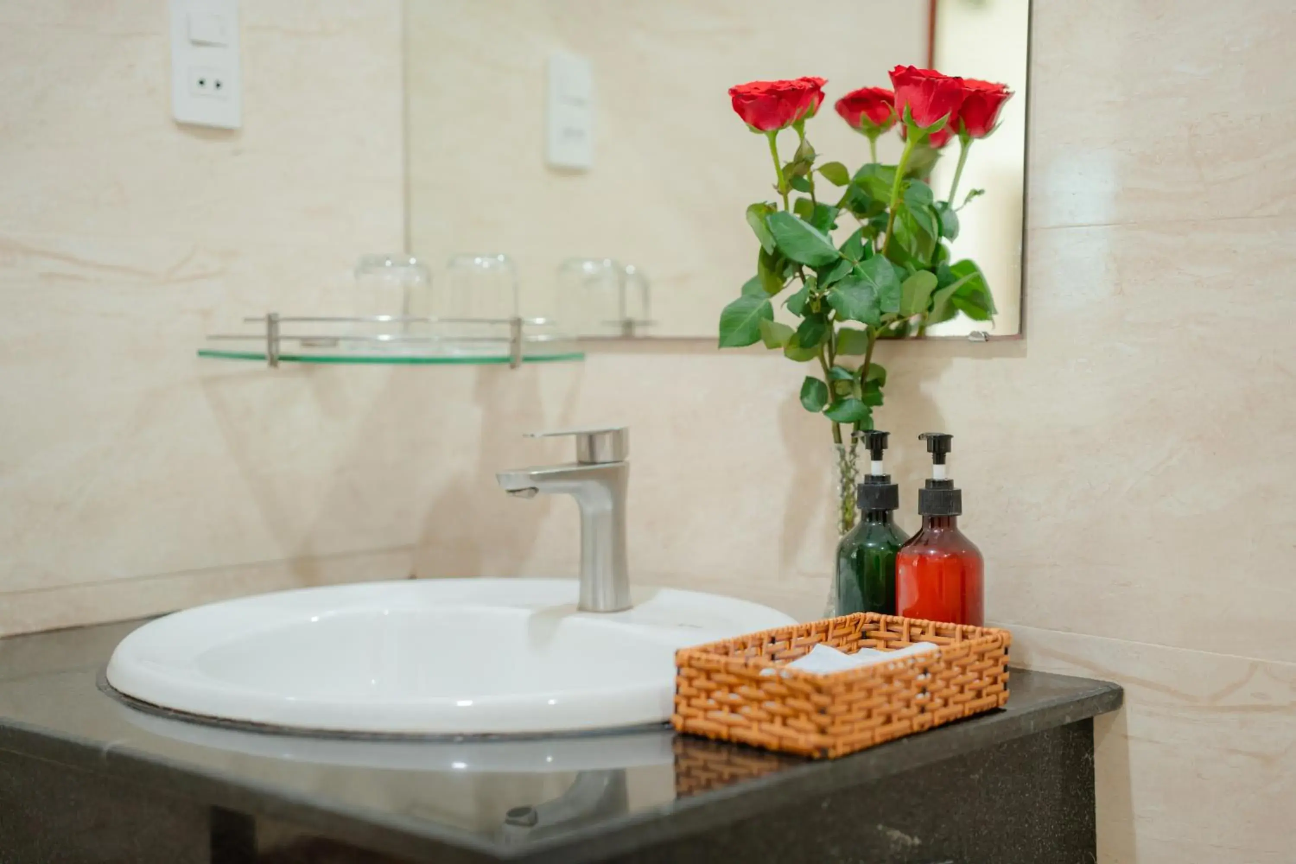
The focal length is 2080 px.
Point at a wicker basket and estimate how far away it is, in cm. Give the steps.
Location: (837, 696)
Edges: (677, 698), (1006, 670)
Size in pixels = sqrt((1006 - 677)**2 + (698 - 670)**2) = 330 px
True size ~ 26.1 cm
Depth = focal length * true size / size in pixels = 2080 * 26.1 / 330 = 164.5 cm
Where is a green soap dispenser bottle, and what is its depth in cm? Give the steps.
Location: (870, 541)
Edges: (862, 610), (883, 431)
Size in pixels = sqrt((883 - 862)**2 + (610 - 431)**2) = 180 px
True size ~ 16.4 cm
Depth = focal length * true size / size in pixels = 2080 * 16.4 / 180 = 189.5 cm
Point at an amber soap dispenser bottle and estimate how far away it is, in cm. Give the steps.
Location: (940, 552)
Edges: (935, 433), (942, 619)
Size in pixels = sqrt((942 - 935)**2 + (619 - 433)**2) = 186 px
True size ~ 16.5 cm
Depth = focal length * true size / size in pixels = 2080 * 16.5 / 186 = 184.5 cm
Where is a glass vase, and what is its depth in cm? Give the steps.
Location: (843, 505)
Edges: (831, 617), (852, 438)
Size in pixels = sqrt((852 - 831)**2 + (617 - 438)**2) = 180 px
True size ~ 17.2 cm
Depth = focal length * true size / size in pixels = 2080 * 17.2 / 180 = 198.8 cm
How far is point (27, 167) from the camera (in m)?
2.09
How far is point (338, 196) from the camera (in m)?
2.37
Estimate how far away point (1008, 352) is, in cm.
194.4
